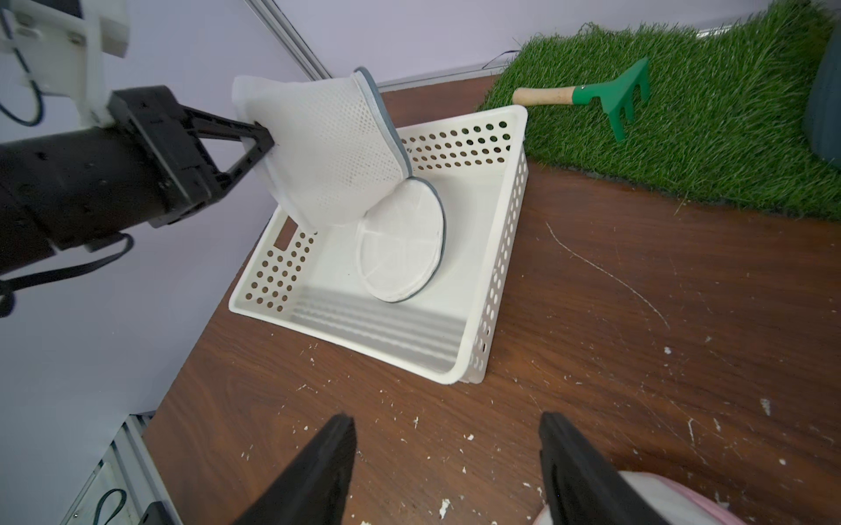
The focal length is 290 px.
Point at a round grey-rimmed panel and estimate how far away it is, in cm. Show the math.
Position in the image: (400, 245)
Edge pixels: (360, 279), (441, 208)
Size in the image = sqrt((441 - 360)**2 + (279 - 208)**2) = 108 px
Real size ~ 13.8 cm
Depth = focal length * real size / size in the image = 290 * 13.8 / 108 = 37.1 cm
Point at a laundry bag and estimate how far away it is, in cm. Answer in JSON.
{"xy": [327, 150], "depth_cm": 30.6}
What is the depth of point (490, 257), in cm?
24.3
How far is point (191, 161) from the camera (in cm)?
20.0
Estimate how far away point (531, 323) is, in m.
0.29
